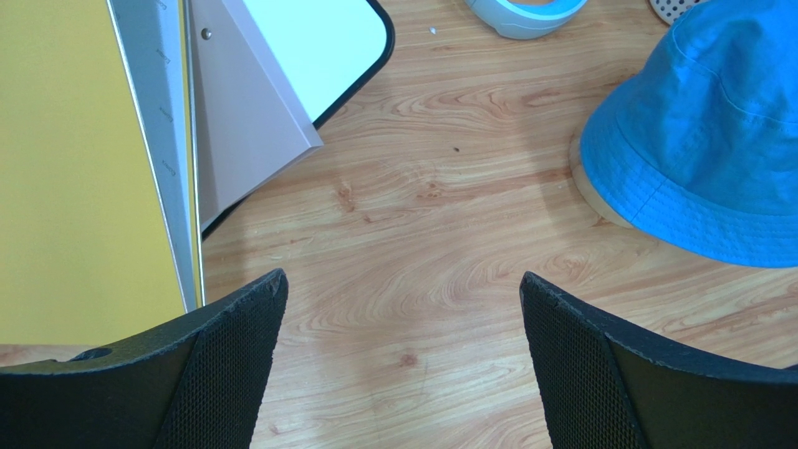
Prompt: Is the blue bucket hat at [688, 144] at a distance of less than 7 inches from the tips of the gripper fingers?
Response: no

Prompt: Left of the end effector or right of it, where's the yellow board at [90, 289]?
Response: Left!

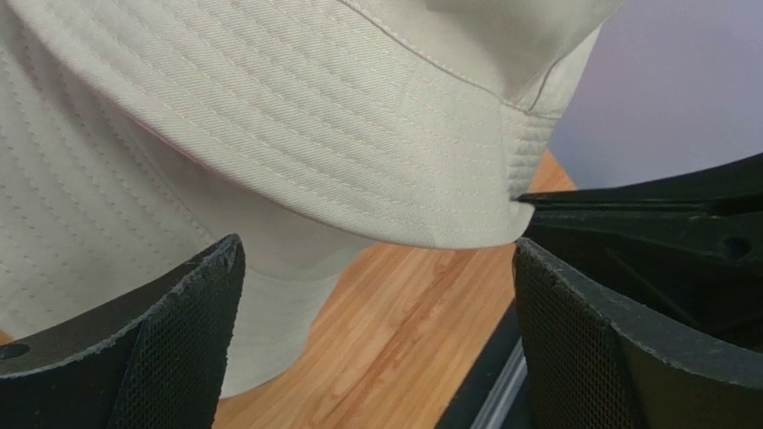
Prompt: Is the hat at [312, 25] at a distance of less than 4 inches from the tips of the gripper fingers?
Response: yes

